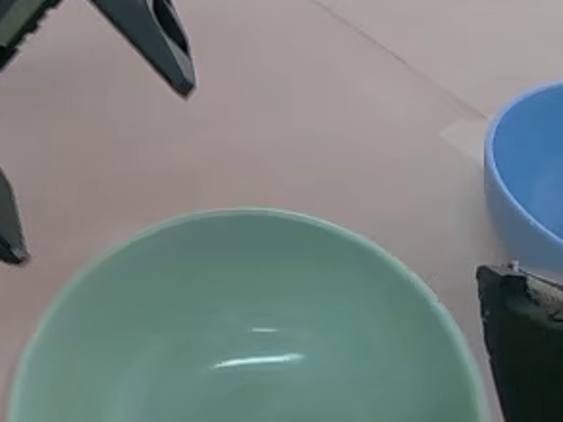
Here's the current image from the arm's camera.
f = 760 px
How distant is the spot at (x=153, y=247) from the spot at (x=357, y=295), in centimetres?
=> 7.1 centimetres
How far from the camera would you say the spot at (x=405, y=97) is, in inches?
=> 17.5 inches
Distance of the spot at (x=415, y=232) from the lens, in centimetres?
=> 36.2 centimetres
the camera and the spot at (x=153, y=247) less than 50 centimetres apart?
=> yep
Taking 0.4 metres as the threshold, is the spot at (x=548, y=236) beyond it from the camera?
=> nope
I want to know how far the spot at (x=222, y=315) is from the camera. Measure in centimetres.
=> 27.0 centimetres
